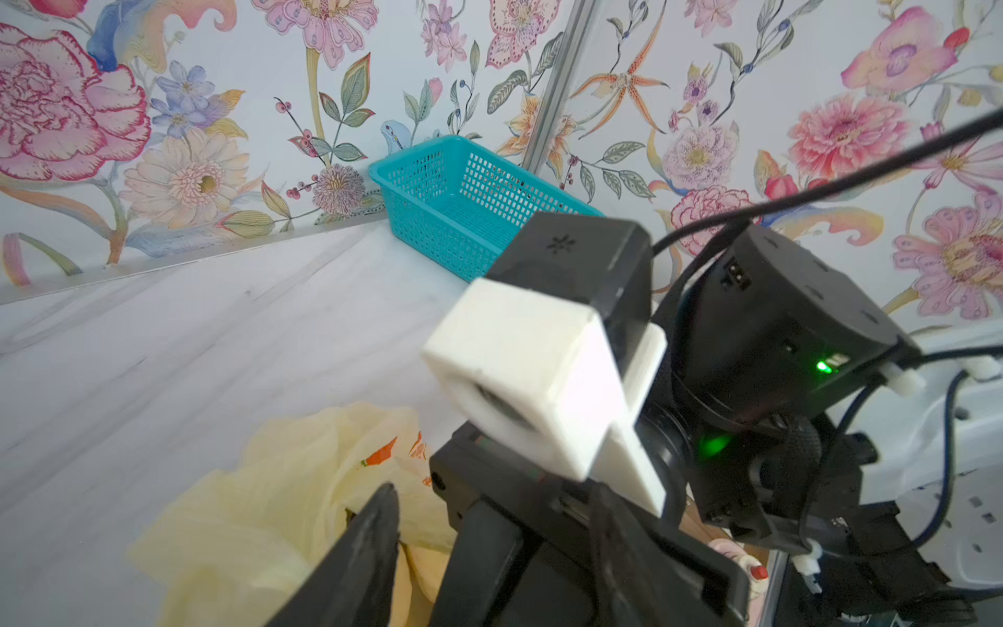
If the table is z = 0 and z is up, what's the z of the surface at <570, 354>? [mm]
335

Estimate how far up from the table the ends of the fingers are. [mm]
274

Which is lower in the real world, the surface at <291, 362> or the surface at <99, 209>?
surface at <291, 362>

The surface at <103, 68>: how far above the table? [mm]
184

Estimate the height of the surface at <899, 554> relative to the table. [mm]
123

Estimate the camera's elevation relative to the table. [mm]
373

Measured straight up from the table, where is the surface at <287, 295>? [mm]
0

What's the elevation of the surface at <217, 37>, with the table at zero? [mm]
218

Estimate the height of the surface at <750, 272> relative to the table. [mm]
323

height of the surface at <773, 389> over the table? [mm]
299

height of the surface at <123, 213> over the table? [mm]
43

